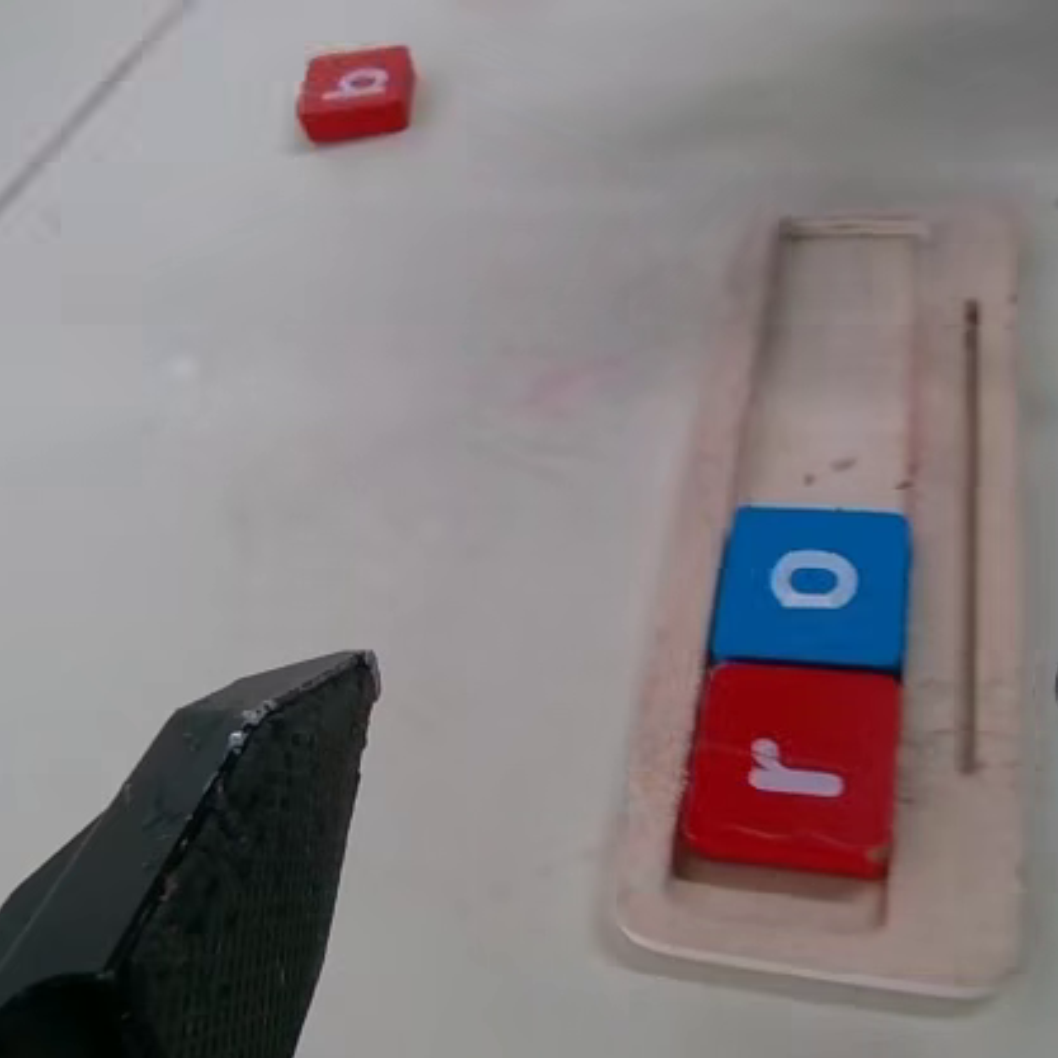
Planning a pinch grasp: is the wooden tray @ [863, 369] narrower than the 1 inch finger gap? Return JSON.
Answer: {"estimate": false}
